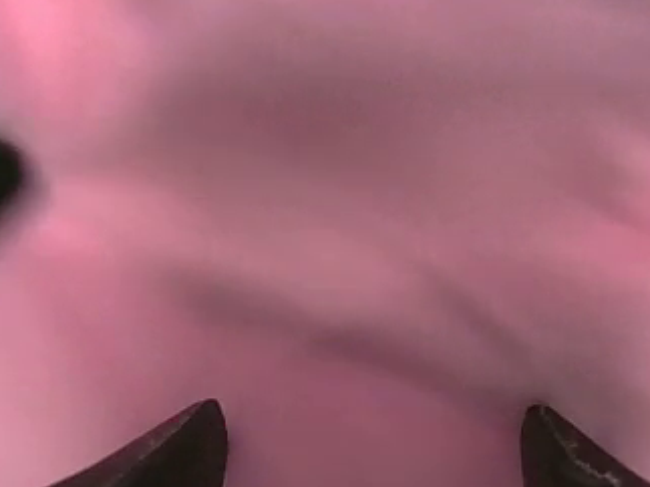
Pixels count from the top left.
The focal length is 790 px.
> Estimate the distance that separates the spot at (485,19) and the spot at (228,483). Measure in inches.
About 4.4 in.
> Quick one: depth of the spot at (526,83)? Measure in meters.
Somewhere near 0.154 m.
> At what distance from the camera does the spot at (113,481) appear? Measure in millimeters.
About 103 mm.
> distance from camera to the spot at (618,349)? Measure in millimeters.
The camera is 157 mm from the spot at (618,349).
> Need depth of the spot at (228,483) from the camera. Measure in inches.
That's 6.9 in.
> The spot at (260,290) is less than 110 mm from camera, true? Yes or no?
no
